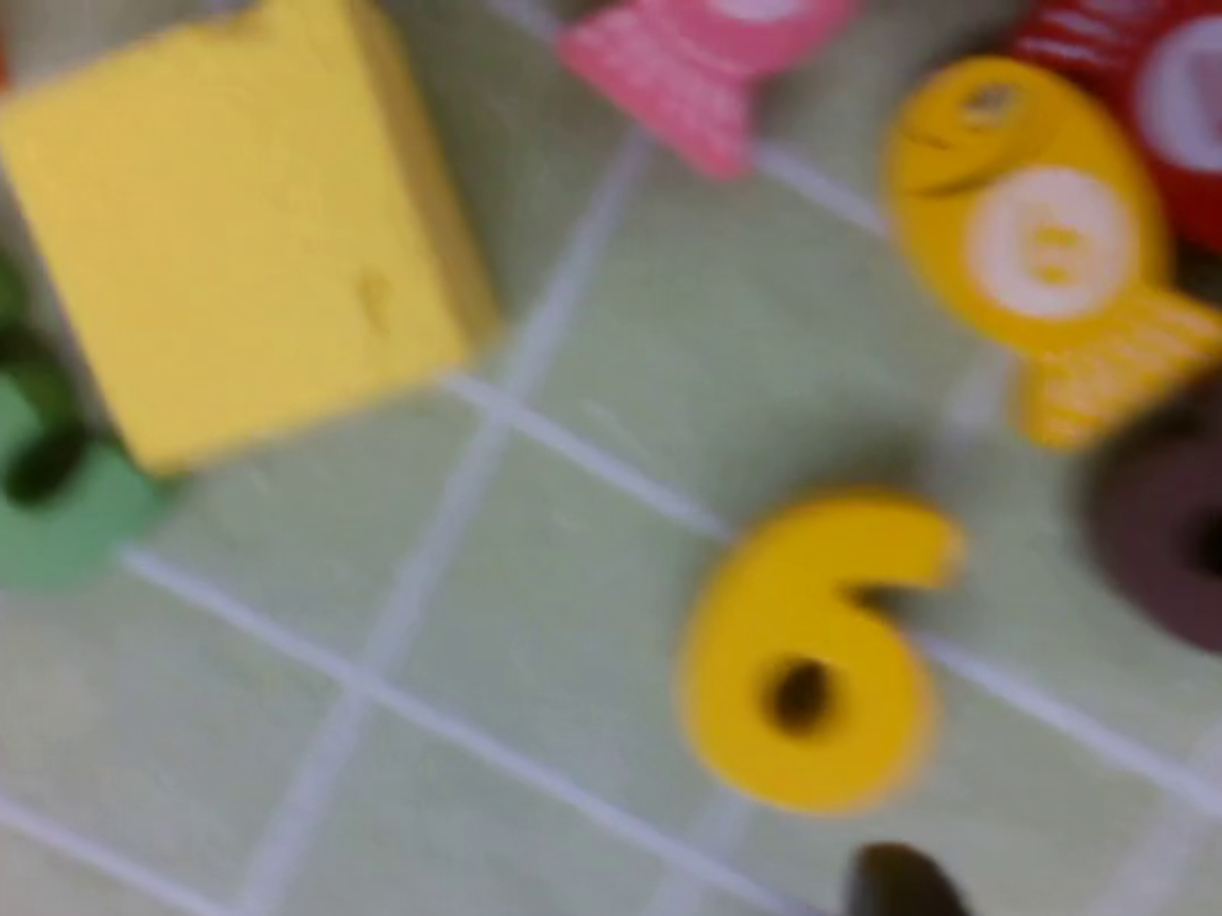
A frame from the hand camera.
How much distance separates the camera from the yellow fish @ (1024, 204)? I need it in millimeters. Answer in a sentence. Along the camera's viewing axis, the yellow fish @ (1024, 204) is 148 millimeters out.
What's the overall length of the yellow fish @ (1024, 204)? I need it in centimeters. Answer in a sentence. The physical length of the yellow fish @ (1024, 204) comes to roughly 4.4 centimeters.
